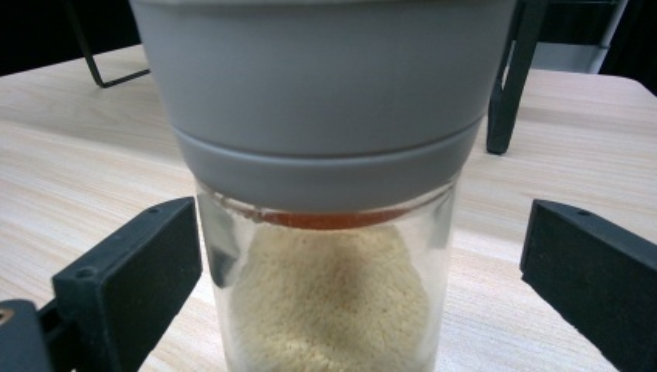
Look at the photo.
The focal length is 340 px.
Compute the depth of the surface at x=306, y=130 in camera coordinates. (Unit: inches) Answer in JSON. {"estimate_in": 2.2}
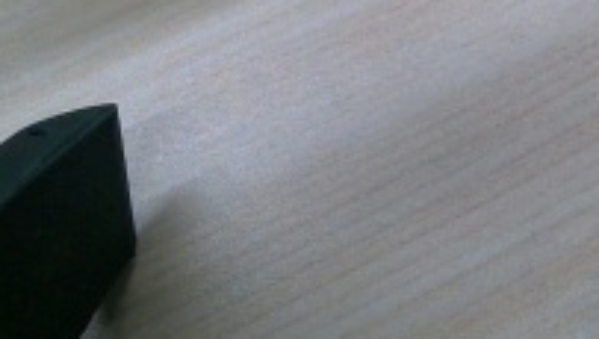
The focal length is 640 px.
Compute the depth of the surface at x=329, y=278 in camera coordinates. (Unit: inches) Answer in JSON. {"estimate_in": 5.3}
